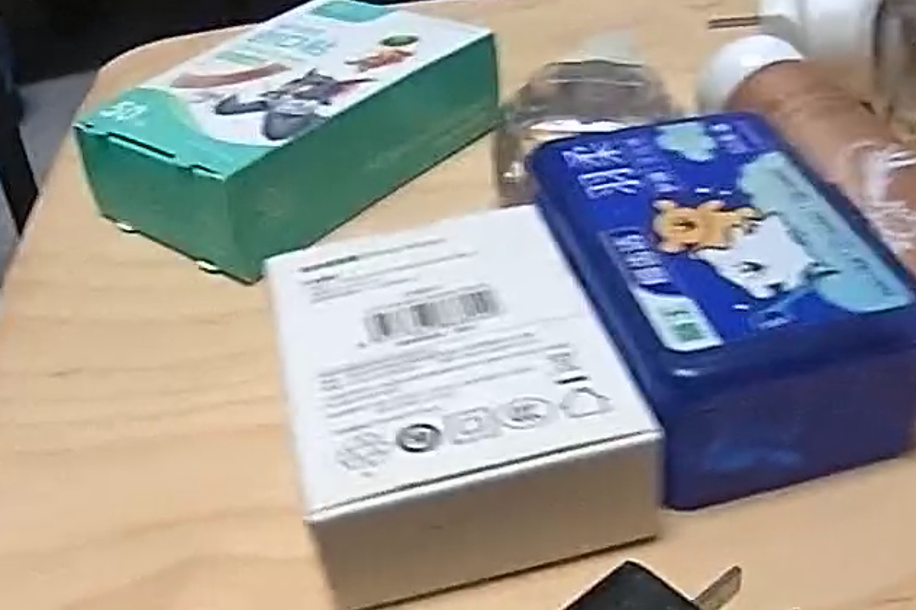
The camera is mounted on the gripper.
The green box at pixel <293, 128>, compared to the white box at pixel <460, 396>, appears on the left side in the image.
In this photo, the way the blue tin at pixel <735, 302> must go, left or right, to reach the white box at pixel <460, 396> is left.
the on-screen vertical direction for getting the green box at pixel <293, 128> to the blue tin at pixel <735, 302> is down
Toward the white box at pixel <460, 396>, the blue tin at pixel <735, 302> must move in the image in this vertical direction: down.
